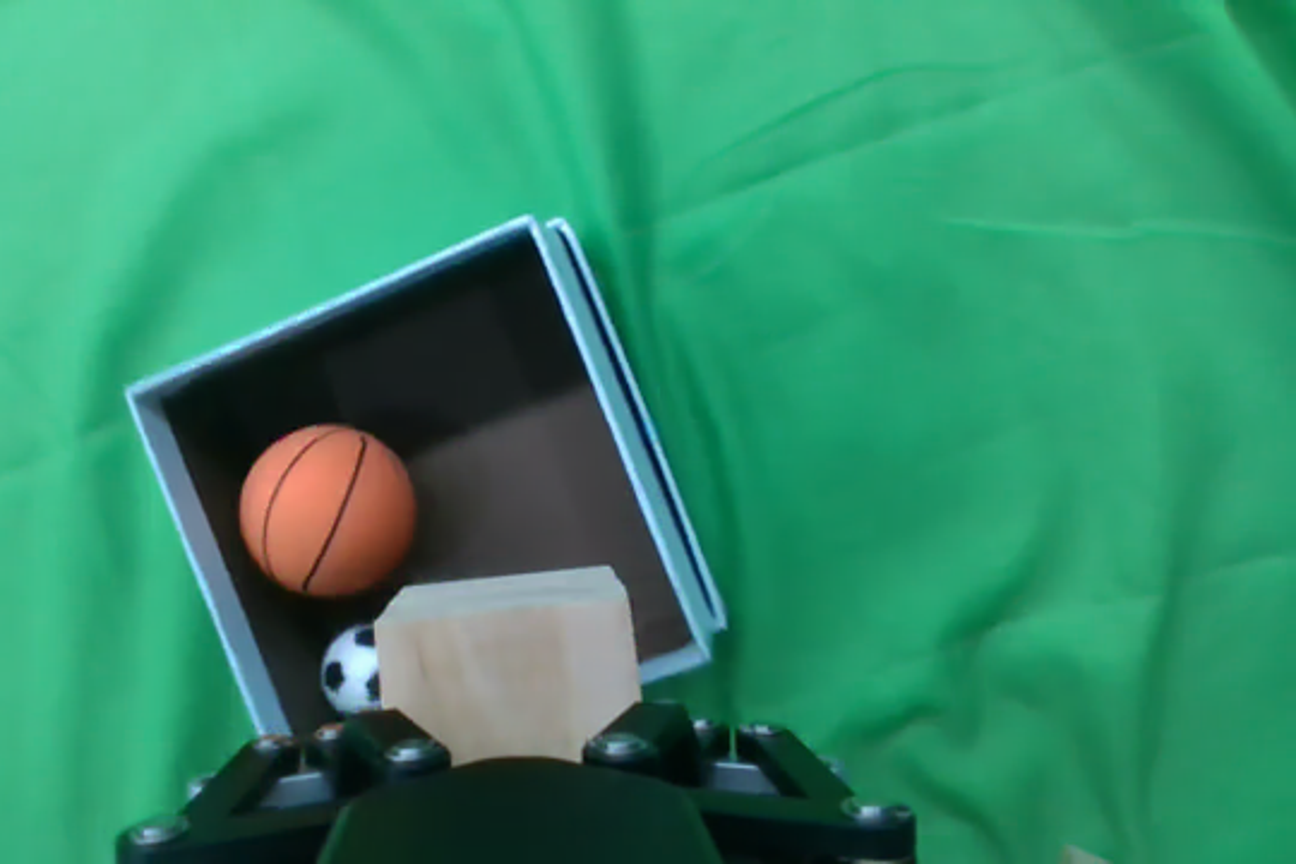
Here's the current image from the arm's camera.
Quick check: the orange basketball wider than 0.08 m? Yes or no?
no
